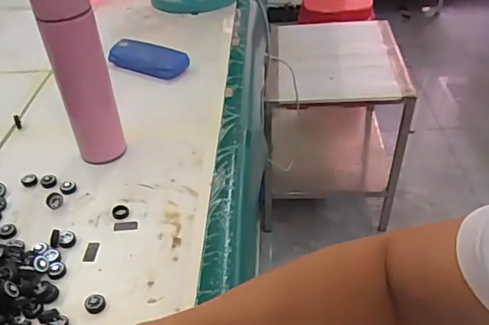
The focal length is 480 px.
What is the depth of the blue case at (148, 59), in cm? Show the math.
Opposite edges: (110, 48), (187, 70)
Real size ≈ 13.6 cm
Size in the image = √((187 - 110)² + (70 - 48)²) = 80 px
Distance from the camera = focal length · real size / size in the image = 480 · 13.6 / 80 = 81.6 cm
